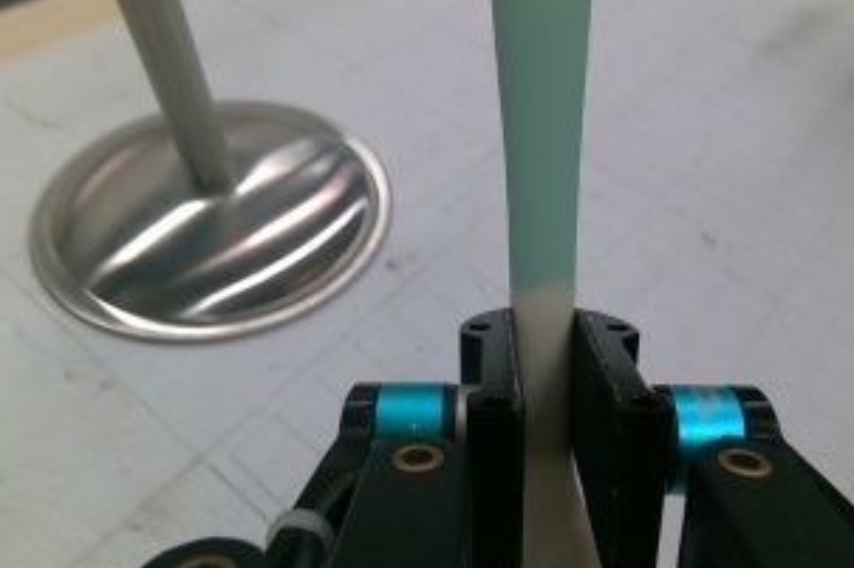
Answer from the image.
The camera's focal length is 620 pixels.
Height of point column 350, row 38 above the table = 0.0 centimeters
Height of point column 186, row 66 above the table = 6.7 centimeters
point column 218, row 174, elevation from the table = 1.9 centimeters
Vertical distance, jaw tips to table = 10.2 centimeters
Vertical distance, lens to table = 19.7 centimeters
